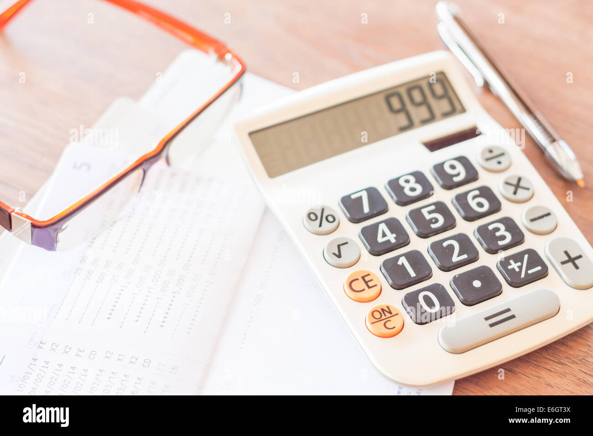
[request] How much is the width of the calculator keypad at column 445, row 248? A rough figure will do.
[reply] about 0.10 m
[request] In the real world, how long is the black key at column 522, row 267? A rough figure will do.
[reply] about 0.02 m
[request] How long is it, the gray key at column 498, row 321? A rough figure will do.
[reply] about 0.05 m
